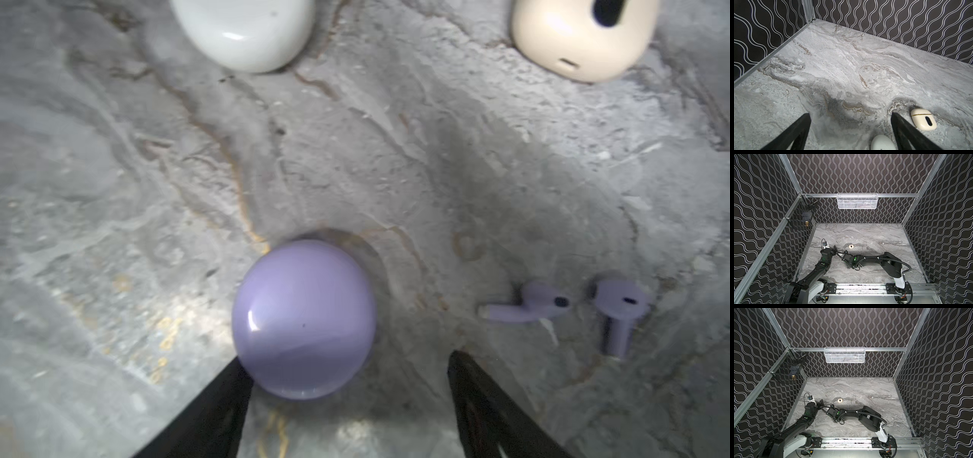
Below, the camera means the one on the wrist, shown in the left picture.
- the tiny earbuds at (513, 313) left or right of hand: right
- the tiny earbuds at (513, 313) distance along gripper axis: 0.7 inches
